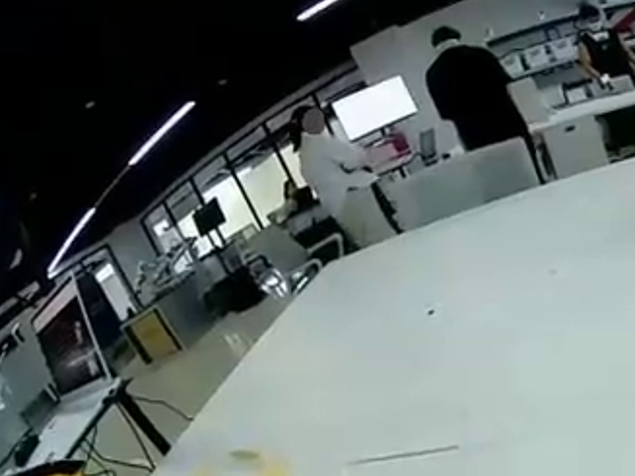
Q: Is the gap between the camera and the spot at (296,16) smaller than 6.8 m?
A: Yep.
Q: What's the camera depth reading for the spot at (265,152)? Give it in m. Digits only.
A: 5.2
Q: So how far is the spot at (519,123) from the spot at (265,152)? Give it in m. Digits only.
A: 3.6
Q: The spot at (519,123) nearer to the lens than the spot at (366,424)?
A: Nope.
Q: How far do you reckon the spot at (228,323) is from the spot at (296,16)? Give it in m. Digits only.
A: 3.3
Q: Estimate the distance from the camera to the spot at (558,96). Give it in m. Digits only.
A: 3.6
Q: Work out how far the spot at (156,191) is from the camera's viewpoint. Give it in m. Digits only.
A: 5.6
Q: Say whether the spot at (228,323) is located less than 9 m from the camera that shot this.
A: Yep.
